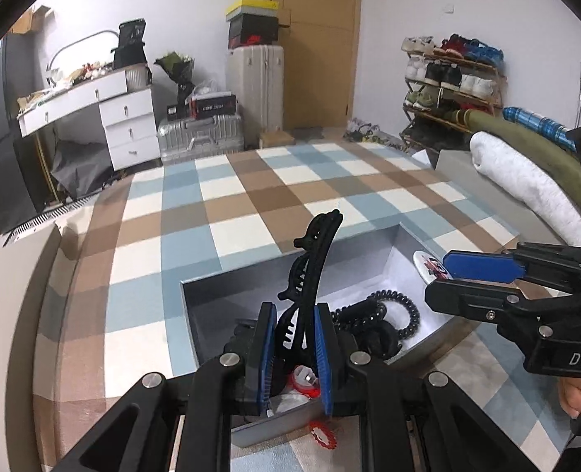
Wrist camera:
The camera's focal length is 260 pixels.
The picture puts point x=477, y=350 at a depth of 0.169 m.
Between point x=197, y=250 and point x=237, y=222, the one closer to the camera is point x=197, y=250.
The picture puts point x=226, y=340 at a depth of 0.185 m.
As far as I can tell, point x=358, y=462 is 0.110 m from the camera.
